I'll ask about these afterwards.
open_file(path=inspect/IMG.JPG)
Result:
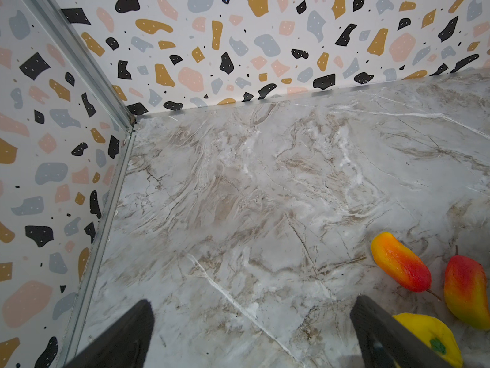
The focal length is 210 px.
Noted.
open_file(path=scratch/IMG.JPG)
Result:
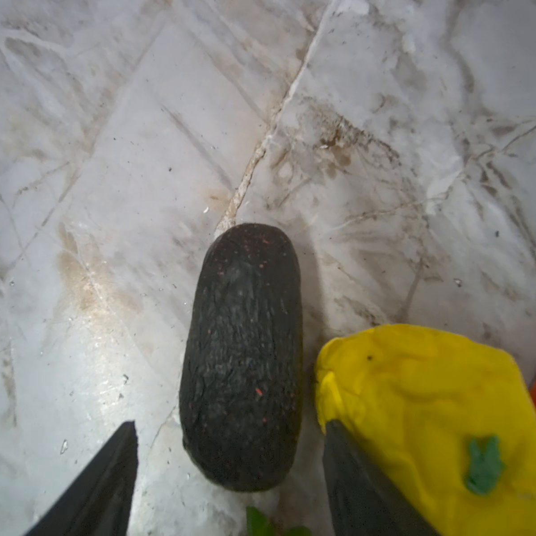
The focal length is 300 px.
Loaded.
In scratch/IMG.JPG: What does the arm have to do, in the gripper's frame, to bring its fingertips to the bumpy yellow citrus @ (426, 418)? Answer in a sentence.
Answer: Using the gripper's own axes, the move from the fingertips to the bumpy yellow citrus @ (426, 418) is 54 mm to the right, 16 mm up and 7 mm back.
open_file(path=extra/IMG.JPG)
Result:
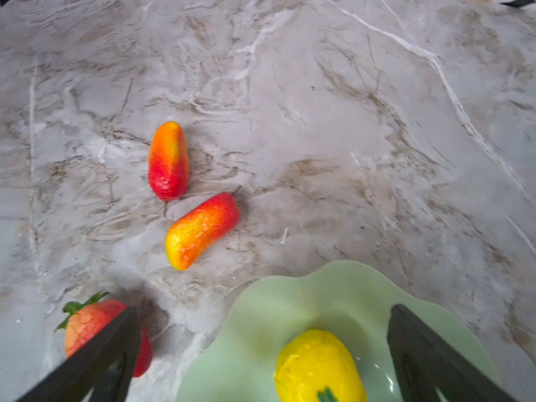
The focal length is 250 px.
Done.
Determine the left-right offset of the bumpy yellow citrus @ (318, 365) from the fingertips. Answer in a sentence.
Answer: The off-center distance of the bumpy yellow citrus @ (318, 365) from the gripper centerline is 36 mm to the right.
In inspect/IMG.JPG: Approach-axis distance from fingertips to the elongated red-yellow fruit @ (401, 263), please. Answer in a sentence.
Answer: Along the tool axis, the elongated red-yellow fruit @ (401, 263) sits beyond the tool tip by 141 mm.
